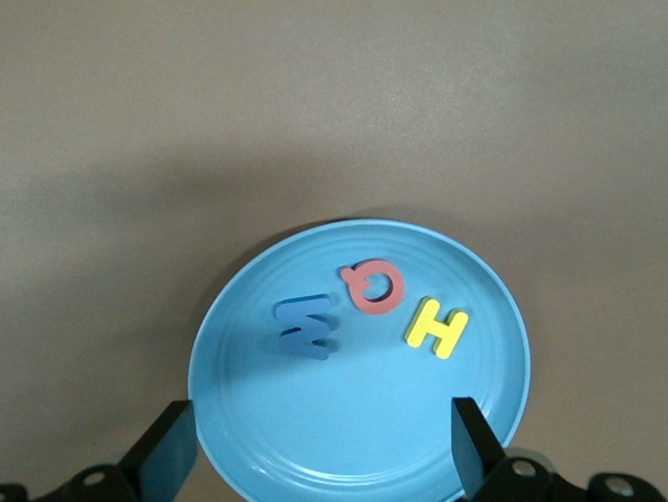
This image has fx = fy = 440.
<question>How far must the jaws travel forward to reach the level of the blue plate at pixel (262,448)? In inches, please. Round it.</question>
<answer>4 in</answer>
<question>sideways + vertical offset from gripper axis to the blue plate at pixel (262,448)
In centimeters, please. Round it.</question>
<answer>4 cm left, 8 cm down</answer>
